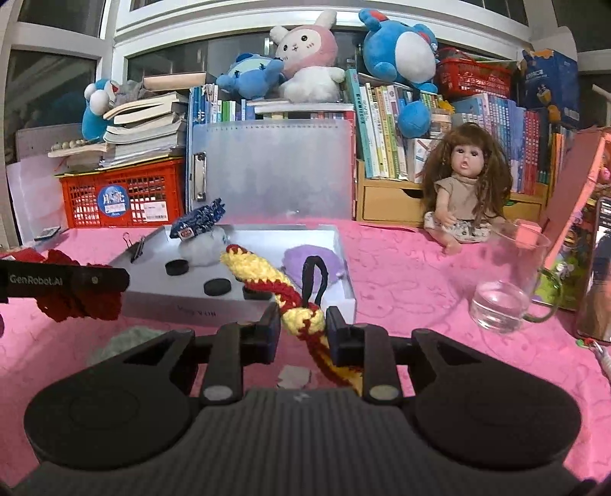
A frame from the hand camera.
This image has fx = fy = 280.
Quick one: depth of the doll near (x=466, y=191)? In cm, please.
46.3 centimetres
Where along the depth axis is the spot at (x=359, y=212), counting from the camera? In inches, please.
22.5 inches
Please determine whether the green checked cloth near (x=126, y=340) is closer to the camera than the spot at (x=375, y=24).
yes
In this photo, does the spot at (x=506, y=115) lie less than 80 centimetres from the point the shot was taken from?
yes
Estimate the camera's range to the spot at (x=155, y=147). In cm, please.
51.1 centimetres
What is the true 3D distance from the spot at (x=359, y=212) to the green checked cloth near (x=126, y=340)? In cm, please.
49.2 centimetres
